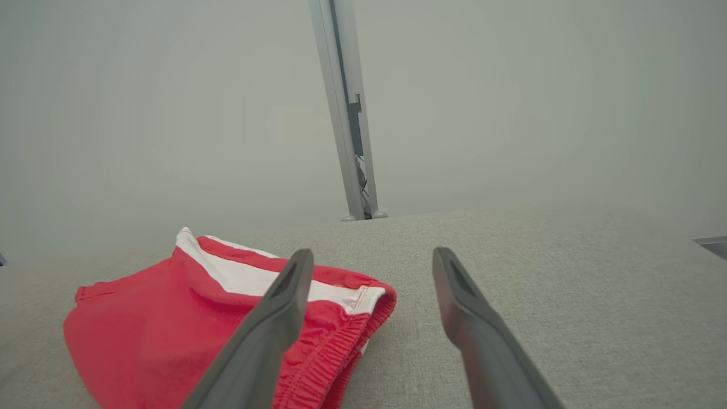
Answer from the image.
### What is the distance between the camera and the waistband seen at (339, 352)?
~14.7 cm

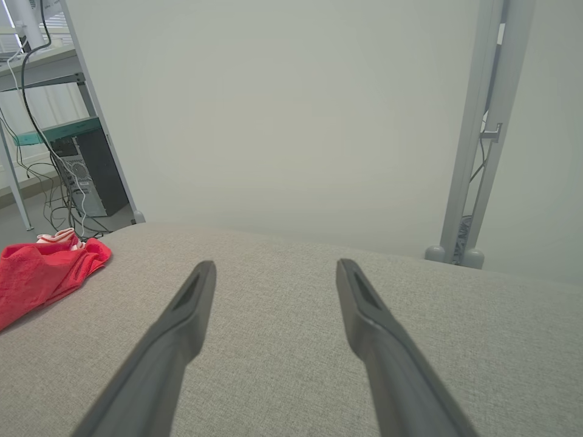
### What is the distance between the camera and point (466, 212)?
~63.6 cm

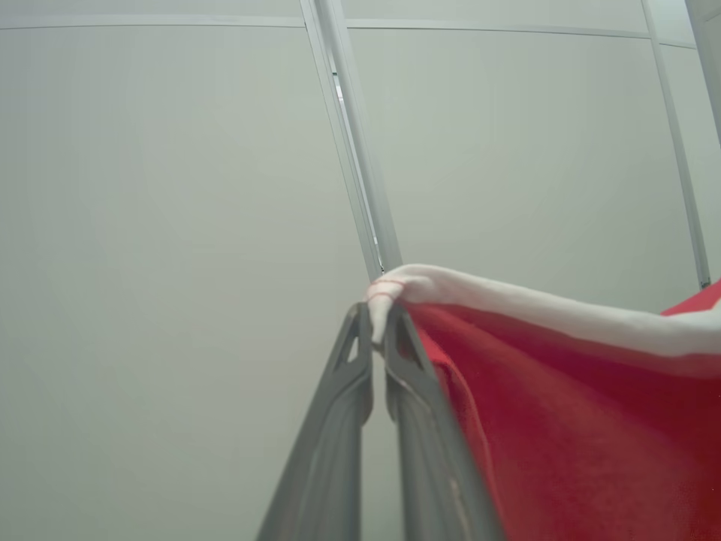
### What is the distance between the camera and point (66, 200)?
~50.9 cm

